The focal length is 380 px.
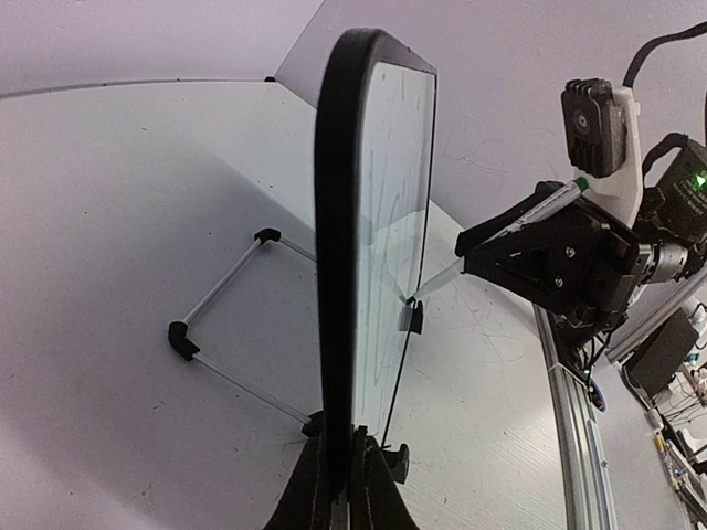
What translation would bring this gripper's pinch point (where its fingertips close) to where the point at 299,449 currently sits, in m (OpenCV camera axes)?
(-0.027, 0.064, 0.112)

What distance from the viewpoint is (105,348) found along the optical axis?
0.177 metres

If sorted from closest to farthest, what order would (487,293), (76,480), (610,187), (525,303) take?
(76,480) < (610,187) < (487,293) < (525,303)

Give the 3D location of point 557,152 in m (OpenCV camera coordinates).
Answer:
(0.432, -0.213, 0.658)

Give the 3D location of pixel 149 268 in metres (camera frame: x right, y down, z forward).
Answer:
(-0.133, 0.007, 0.235)

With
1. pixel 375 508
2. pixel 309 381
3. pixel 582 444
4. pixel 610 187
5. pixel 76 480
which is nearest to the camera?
pixel 375 508

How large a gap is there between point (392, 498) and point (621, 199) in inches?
8.50

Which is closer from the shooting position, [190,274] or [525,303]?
[190,274]

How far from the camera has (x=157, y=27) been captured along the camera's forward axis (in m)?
0.396

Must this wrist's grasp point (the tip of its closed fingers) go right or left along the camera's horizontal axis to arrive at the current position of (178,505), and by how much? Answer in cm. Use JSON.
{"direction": "left", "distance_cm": 8.0}

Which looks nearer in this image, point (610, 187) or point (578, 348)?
point (610, 187)

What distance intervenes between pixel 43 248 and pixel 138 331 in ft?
0.286

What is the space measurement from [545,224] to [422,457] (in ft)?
0.620

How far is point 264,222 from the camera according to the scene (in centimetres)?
35.6

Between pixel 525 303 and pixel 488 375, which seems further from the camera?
pixel 525 303

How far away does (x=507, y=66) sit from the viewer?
0.629 metres

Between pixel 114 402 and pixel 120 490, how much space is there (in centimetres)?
4.7

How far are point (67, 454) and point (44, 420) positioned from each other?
0.067 ft

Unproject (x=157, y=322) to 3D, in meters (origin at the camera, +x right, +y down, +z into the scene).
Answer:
(-0.115, 0.040, 0.211)

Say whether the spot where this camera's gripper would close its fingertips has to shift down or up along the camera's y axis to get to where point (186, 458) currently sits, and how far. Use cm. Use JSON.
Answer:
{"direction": "down", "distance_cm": 5.1}

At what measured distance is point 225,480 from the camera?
16.6cm

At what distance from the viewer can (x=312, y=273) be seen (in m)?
0.343

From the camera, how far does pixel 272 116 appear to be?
0.579m

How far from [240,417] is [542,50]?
779 mm

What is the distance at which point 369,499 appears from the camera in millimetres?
65

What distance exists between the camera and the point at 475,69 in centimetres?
65.2

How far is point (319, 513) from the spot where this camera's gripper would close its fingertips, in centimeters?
3.2
